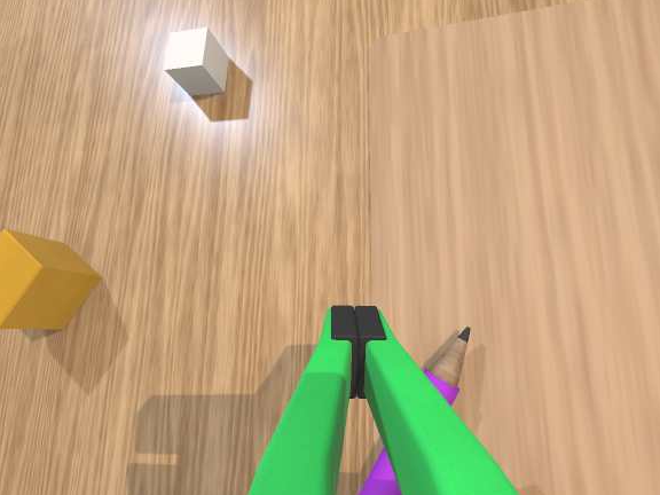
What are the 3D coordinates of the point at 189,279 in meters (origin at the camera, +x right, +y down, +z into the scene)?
(-0.093, 0.021, 0.244)

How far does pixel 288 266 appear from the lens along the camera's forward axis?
0.752 feet

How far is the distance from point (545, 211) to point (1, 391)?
0.38m

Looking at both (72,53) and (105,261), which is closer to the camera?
(105,261)

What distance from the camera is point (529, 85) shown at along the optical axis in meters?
0.22

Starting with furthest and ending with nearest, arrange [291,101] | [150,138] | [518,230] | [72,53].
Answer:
[72,53] > [150,138] > [291,101] > [518,230]

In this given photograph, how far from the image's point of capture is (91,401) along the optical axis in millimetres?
242

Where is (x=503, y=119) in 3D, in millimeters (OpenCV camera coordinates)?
(100, -74, 216)

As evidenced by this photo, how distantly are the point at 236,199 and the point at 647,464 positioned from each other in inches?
10.10

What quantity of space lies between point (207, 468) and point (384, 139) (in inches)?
8.78

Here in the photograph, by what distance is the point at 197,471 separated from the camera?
21.5 centimetres

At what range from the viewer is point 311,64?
0.844ft

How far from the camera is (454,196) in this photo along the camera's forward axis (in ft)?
0.70

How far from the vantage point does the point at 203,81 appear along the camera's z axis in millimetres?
260

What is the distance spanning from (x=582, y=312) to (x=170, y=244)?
0.25 metres

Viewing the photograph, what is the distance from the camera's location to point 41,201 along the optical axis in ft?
0.95
